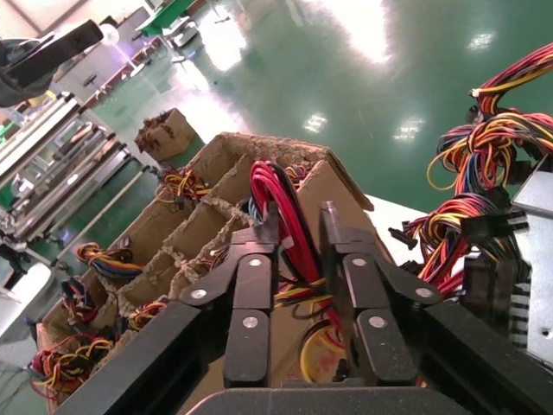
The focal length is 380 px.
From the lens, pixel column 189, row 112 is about 4.08 metres away.
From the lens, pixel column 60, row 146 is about 4.17 metres away.
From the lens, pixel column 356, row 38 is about 3.09 metres away.
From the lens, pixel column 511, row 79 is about 0.34 metres away.
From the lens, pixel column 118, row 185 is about 3.82 metres away.
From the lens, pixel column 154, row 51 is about 7.51 metres away.
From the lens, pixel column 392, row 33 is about 2.82 metres away.
